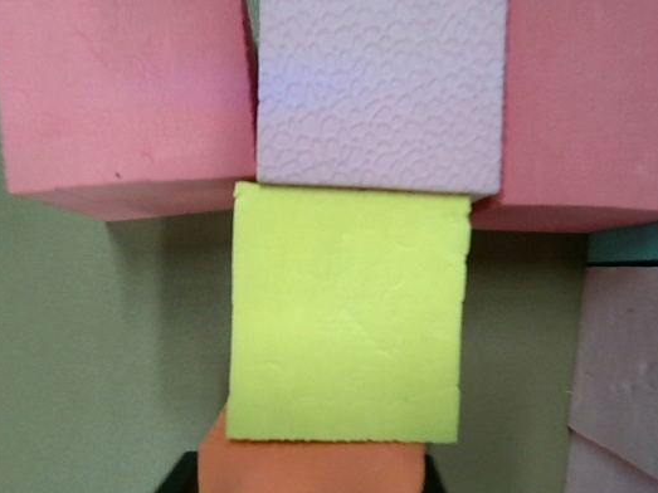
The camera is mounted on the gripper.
how far is the yellow cube at (347,315) away from the gripper tips
I need it in cm. Tell me briefly. Answer: approx 7.5 cm
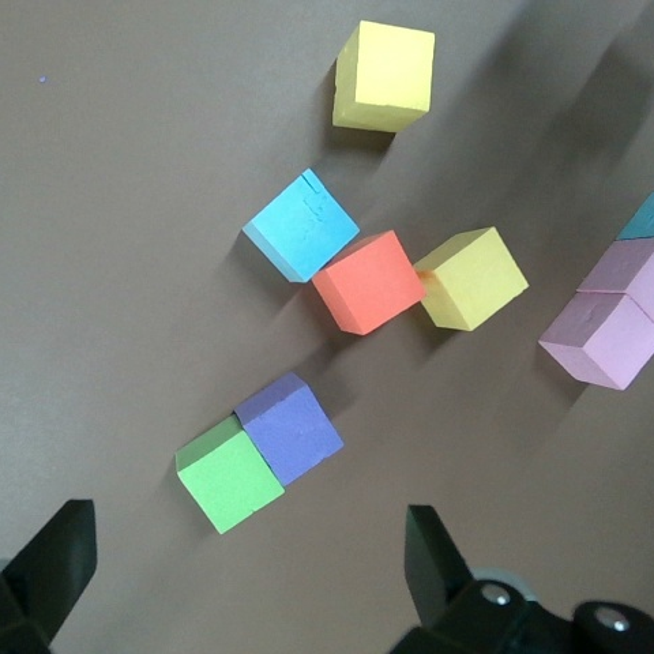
how far is the purple block away from the gripper tips
I need it in cm. Tell me briefly. Answer: approx 24.1 cm
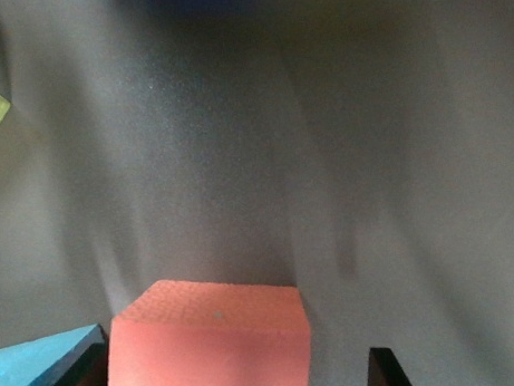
how far is the red block away from the gripper tips
I need it in cm. Tell me briefly. Answer: approx 4.0 cm
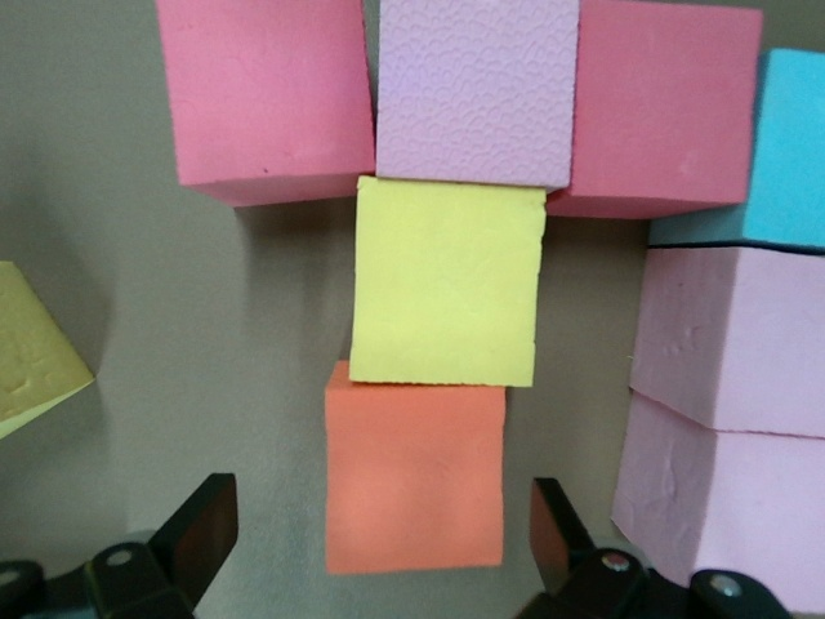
how far is the yellow block at (449,280) away from the gripper tips
I need it in cm. Tell me briefly. Answer: approx 7.6 cm
